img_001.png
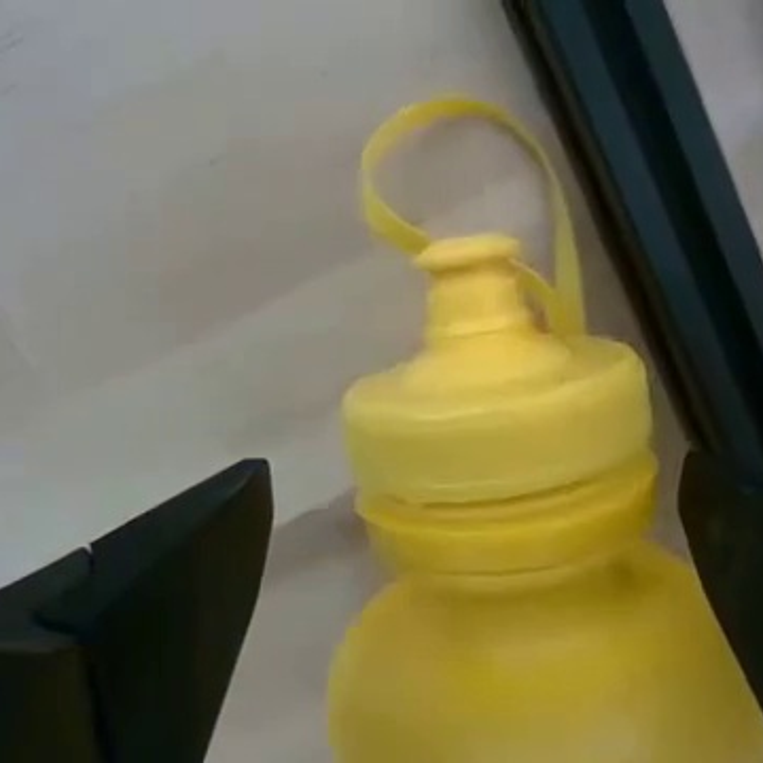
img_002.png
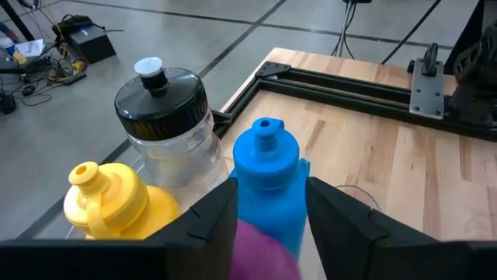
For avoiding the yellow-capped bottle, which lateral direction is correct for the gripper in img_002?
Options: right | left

right

